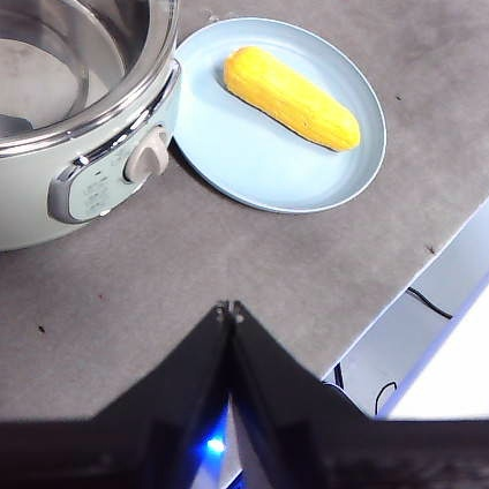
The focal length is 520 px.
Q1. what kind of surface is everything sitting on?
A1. it's a matte grayish-brown tabletop or covering.

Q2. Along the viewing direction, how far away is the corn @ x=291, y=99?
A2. 0.443 m.

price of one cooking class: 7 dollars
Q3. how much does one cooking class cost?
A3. 7 dollars

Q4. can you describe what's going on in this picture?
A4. a dark gripper reaches in from the bottom of the view, over a tabletop with an electric pot and a round plate on it. the pot has a shiny metal inside and a dial on its front, and a yellow corn-like item lies on the plate. some black cables are visible past the table's edge.

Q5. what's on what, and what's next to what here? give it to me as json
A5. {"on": [["yellow corn-like item", "light blue plate"]], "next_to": [["light blue plate", "electric pot"]]}

